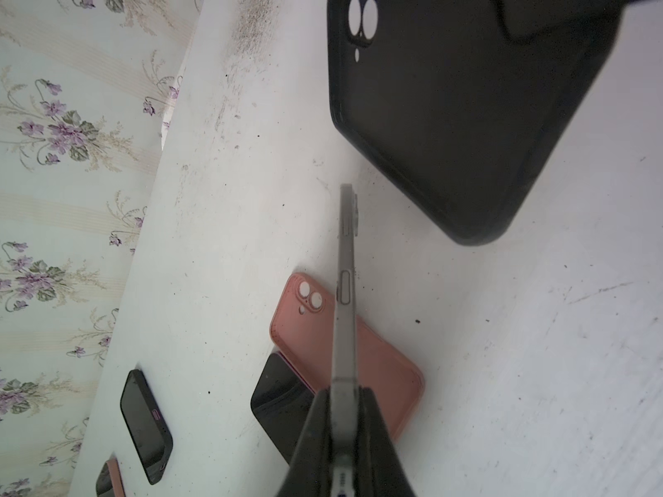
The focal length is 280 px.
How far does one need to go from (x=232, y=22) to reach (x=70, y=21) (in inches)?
8.99

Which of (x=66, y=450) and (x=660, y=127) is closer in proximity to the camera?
(x=660, y=127)

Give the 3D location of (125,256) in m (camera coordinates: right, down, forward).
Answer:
(-0.390, 0.015, 0.555)

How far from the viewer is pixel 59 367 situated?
55.3 cm

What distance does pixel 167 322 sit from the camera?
437 millimetres

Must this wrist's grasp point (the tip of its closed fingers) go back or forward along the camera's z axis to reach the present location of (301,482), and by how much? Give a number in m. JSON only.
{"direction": "back", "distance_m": 0.035}

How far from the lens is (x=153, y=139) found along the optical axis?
52.1 centimetres

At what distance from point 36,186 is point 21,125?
0.083m

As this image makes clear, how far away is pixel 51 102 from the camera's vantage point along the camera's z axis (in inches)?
16.92

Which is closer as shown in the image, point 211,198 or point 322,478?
point 322,478

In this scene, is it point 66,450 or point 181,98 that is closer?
point 181,98

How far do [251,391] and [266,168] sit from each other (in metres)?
0.234

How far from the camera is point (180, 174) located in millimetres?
453

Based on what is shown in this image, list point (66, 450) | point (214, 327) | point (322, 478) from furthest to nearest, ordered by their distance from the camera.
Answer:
point (66, 450) → point (214, 327) → point (322, 478)

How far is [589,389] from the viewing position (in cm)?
14.8

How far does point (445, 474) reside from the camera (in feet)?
0.617

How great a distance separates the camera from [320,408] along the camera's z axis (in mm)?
82

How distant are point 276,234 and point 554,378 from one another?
0.258 meters

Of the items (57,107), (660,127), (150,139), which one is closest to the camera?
(660,127)

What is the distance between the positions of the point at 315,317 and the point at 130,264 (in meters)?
0.480

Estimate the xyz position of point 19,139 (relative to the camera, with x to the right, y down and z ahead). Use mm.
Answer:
(-447, -147, 424)

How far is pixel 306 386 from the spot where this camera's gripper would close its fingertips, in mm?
177

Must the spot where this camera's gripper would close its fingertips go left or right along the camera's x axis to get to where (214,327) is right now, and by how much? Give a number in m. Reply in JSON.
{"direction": "left", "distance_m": 0.152}

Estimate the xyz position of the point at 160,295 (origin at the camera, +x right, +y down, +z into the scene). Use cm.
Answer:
(-26.7, 6.9, 45.7)

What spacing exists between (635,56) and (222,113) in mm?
414

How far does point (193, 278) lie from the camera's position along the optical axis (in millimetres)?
404

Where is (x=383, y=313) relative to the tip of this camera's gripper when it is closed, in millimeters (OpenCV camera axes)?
(38, -1, 131)
